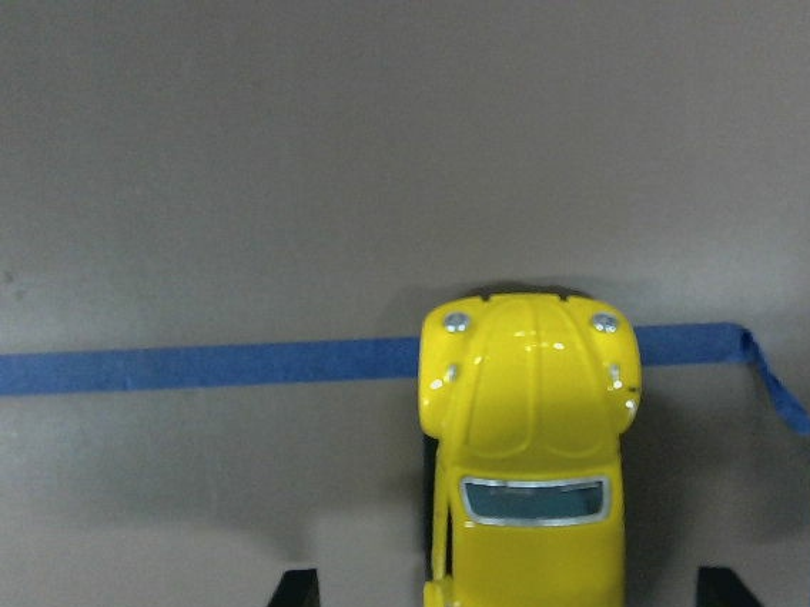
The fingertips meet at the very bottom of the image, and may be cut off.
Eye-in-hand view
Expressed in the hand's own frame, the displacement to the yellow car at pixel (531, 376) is 0 in to the right, 2 in up and 1 in back.
